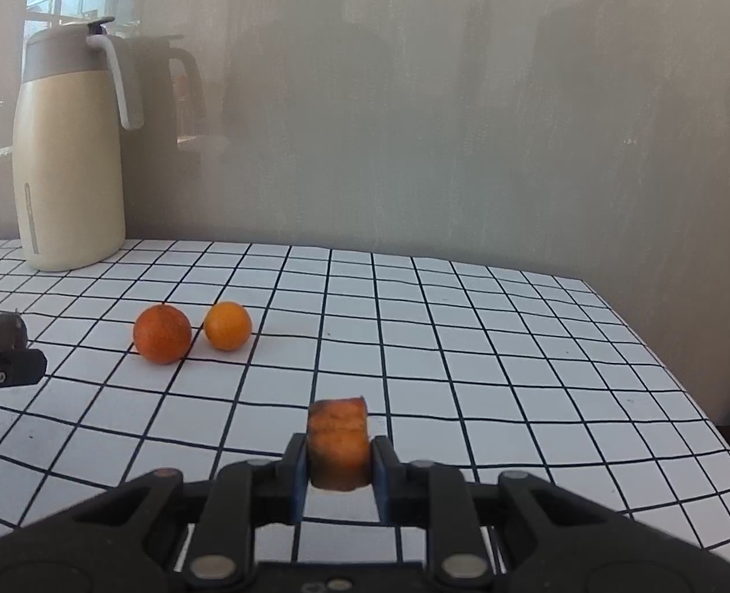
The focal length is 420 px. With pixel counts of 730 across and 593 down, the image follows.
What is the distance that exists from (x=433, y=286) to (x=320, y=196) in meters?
0.17

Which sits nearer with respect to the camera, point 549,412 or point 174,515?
point 174,515

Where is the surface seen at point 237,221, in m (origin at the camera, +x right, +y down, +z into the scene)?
(-0.155, -0.095, 0.510)

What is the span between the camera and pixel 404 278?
1.478 feet

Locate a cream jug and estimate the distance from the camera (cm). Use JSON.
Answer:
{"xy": [64, 183], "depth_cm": 35.1}

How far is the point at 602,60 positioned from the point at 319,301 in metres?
0.46

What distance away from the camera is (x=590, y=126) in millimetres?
458

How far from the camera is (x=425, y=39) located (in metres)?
0.42

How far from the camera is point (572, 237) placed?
521 mm

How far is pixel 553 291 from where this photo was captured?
0.48m

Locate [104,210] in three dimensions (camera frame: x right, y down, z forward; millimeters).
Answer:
(-280, -101, 400)

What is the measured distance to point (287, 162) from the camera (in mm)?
483

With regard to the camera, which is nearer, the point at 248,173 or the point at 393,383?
the point at 393,383

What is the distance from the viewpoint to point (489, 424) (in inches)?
10.16

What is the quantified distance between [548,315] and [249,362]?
0.30 metres

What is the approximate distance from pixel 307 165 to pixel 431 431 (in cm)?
35.0

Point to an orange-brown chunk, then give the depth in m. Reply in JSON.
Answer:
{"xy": [338, 442], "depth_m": 0.129}

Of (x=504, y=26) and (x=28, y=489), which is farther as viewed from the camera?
(x=504, y=26)

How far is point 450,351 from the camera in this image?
13.14 inches
